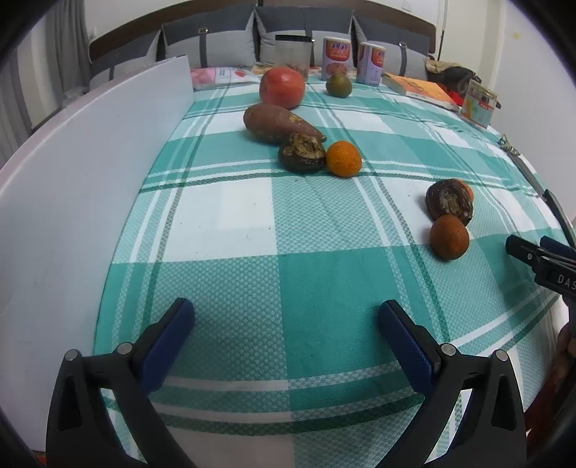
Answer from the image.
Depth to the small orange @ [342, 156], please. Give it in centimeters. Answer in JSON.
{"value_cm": 16.7}
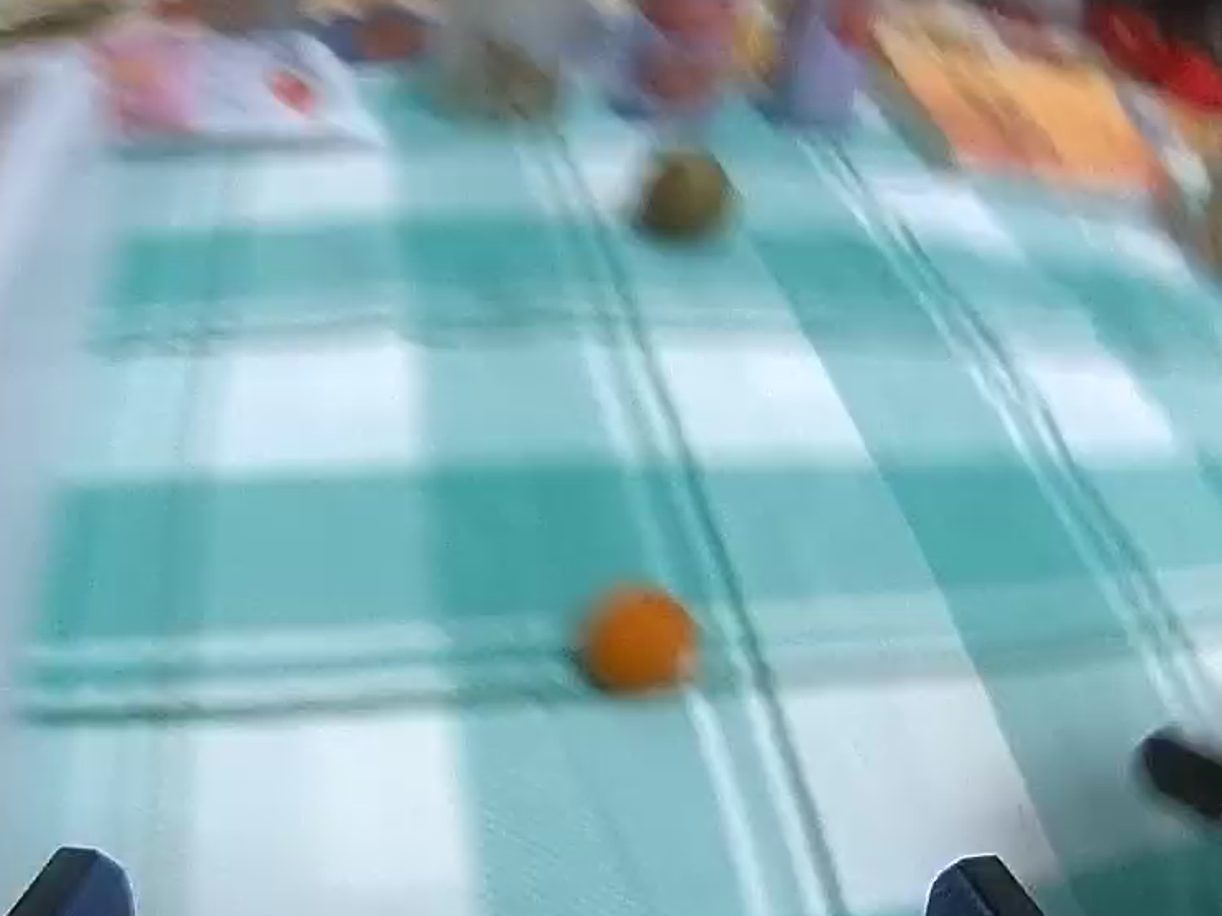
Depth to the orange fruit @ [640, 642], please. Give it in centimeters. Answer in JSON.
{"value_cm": 27.8}
